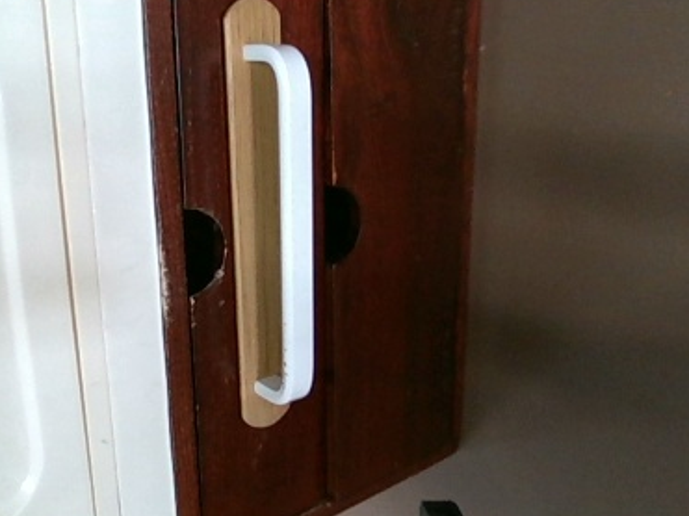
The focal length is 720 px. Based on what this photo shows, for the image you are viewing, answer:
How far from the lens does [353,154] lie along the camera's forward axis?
370 millimetres

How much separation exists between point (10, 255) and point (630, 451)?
1.053 ft

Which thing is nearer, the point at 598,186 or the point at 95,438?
the point at 95,438

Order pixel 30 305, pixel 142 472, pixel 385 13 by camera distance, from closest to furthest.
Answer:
1. pixel 30 305
2. pixel 142 472
3. pixel 385 13

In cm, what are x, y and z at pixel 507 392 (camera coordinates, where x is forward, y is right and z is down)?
(44.6, 9.6, 8.0)

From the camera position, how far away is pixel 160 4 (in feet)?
0.930

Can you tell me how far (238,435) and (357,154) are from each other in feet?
0.511

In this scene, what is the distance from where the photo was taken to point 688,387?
365mm

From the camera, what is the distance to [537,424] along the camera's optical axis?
1.426ft

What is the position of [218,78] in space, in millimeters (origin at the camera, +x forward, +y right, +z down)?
(312, -56, -79)

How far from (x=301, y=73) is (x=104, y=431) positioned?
0.180 m

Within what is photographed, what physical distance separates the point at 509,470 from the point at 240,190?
0.834 ft

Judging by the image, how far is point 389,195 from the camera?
39.3 cm

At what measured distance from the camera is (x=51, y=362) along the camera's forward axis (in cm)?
28.9

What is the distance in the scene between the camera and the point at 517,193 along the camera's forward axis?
1.360 feet

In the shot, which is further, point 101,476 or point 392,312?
point 392,312

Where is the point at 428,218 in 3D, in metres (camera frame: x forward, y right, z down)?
(0.418, 0.046, -0.023)

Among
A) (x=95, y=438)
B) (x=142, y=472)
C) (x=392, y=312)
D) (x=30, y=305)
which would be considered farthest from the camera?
(x=392, y=312)

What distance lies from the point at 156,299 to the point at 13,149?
0.092m

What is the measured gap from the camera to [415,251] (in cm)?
41.8

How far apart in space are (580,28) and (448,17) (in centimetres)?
6.7

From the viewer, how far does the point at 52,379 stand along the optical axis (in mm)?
291
